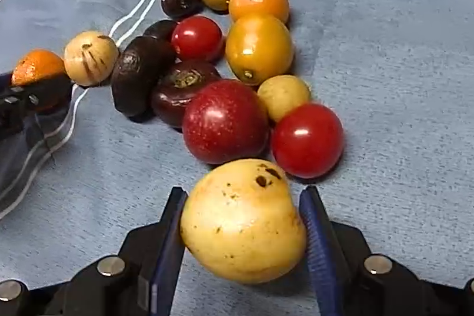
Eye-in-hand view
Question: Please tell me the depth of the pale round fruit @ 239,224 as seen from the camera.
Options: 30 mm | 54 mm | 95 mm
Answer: 95 mm

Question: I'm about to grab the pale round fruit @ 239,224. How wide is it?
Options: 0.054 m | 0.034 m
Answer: 0.034 m

